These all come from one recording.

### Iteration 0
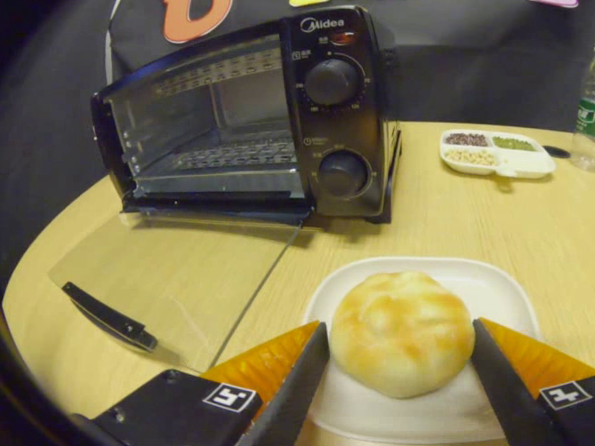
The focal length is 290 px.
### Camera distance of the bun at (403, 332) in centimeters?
11 centimeters


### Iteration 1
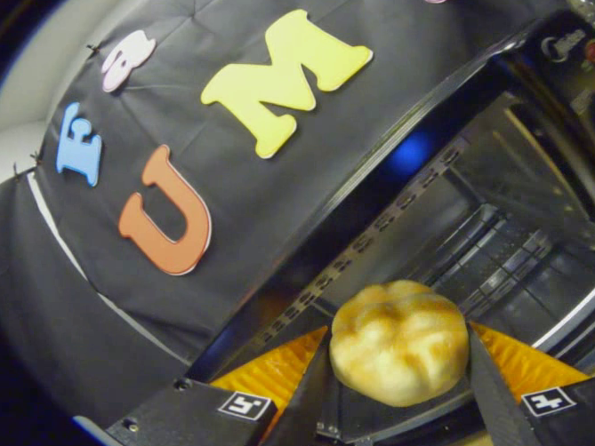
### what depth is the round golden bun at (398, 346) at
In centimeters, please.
10 centimeters

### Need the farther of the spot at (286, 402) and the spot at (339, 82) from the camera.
The spot at (339, 82)

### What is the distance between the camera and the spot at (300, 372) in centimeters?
10 centimeters


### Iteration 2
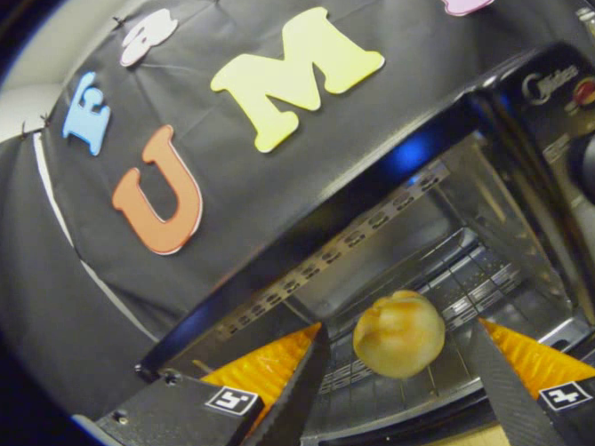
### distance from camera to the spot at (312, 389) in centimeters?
11 centimeters


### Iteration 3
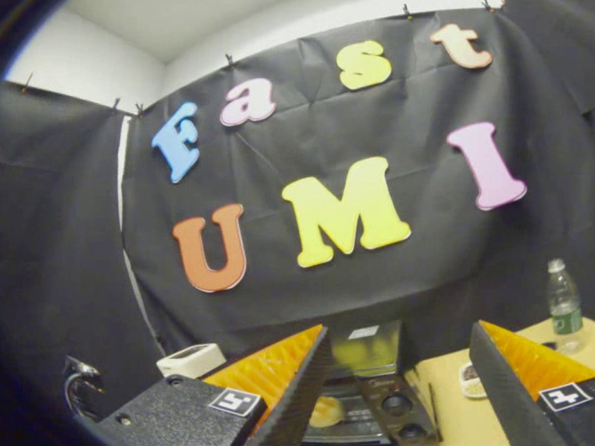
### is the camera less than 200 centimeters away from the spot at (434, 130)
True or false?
True

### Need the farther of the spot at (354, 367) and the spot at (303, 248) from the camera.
The spot at (303, 248)

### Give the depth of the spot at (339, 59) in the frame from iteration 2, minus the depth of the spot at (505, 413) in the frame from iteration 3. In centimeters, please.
47 centimeters


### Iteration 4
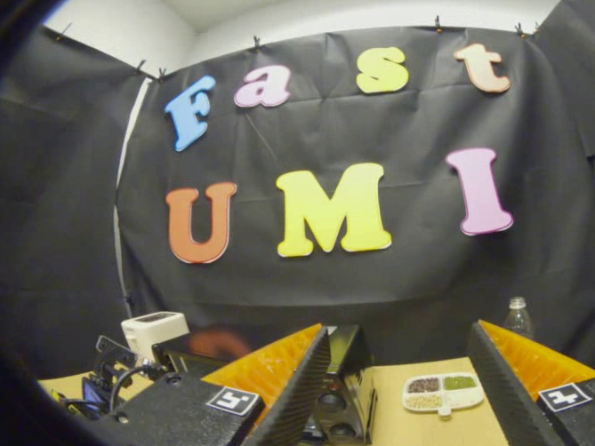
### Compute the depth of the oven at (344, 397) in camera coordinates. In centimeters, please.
32 centimeters

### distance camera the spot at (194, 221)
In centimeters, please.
96 centimeters

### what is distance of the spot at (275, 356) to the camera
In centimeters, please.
12 centimeters

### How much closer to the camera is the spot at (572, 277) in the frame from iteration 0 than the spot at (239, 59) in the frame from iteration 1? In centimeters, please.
44 centimeters

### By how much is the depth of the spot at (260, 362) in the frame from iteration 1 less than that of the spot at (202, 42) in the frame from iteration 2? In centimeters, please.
49 centimeters


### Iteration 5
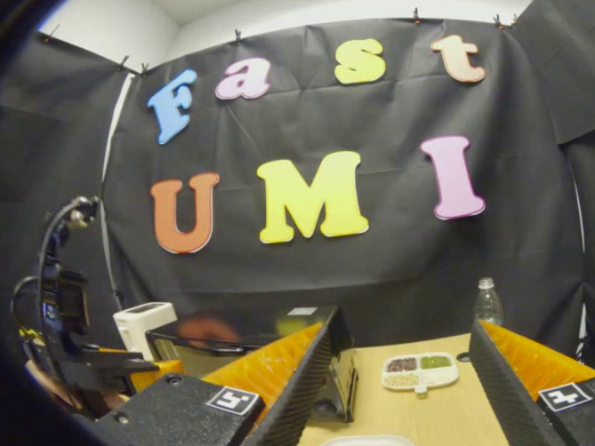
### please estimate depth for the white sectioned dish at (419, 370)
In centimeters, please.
50 centimeters

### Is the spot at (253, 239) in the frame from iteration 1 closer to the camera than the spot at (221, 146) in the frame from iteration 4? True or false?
True

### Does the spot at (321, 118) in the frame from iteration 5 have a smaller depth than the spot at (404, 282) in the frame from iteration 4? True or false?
False

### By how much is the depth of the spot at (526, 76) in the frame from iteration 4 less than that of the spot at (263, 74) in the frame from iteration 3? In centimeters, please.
35 centimeters

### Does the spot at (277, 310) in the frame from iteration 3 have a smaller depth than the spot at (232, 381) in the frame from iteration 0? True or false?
False

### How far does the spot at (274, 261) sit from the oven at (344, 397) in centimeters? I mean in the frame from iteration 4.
60 centimeters

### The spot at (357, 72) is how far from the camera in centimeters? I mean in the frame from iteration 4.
90 centimeters

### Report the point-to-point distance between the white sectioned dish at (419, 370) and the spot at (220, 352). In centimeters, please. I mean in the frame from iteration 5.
41 centimeters

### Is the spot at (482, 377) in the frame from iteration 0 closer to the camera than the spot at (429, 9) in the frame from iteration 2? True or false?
True

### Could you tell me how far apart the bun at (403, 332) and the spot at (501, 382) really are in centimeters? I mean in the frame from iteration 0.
5 centimeters

